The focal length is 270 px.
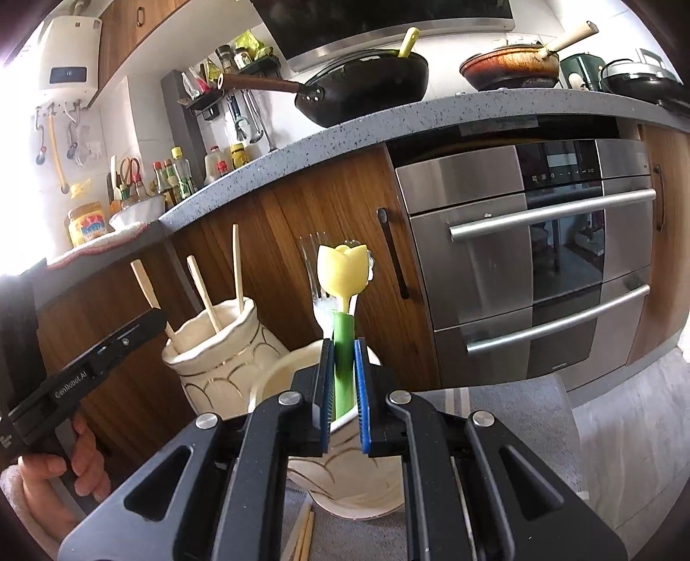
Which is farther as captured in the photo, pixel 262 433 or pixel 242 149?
pixel 242 149

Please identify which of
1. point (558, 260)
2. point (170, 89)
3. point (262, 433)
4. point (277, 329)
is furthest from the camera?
point (170, 89)

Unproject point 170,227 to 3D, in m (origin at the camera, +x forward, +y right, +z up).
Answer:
(0.437, -0.338, 0.110)

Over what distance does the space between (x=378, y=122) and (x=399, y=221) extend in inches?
5.95

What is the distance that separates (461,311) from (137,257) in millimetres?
616

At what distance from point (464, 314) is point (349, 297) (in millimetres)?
364

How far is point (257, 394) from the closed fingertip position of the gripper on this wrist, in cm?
6.2

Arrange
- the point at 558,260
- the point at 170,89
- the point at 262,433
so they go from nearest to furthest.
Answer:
the point at 262,433 < the point at 558,260 < the point at 170,89

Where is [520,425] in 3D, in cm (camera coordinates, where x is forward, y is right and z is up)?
(16.0, 14.9, -11.8)

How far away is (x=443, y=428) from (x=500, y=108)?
395 millimetres

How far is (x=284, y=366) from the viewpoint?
0.543ft

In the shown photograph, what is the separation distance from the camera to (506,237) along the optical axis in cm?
36.0

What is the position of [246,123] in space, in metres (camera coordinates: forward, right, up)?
(0.830, -0.360, 0.604)

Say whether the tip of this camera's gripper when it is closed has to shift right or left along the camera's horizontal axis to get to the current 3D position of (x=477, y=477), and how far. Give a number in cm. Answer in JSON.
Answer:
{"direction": "right", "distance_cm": 3.4}

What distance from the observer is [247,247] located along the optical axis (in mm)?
455

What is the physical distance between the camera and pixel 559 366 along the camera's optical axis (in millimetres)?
436

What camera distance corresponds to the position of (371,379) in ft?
0.293

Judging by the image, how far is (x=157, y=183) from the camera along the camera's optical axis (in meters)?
0.664

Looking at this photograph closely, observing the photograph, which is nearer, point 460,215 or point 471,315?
point 460,215

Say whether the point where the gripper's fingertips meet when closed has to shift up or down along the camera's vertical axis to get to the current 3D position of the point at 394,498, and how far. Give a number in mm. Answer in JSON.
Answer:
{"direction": "down", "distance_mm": 108}

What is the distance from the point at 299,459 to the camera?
112 millimetres

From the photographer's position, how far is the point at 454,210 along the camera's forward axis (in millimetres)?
364

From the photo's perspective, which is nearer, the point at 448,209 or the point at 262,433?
the point at 262,433

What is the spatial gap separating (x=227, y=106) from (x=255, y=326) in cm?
106.7

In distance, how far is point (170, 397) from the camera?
401 mm

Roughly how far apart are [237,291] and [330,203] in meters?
0.253

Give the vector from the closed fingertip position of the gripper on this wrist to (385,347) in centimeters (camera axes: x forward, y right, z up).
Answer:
(35.8, 8.1, -8.5)
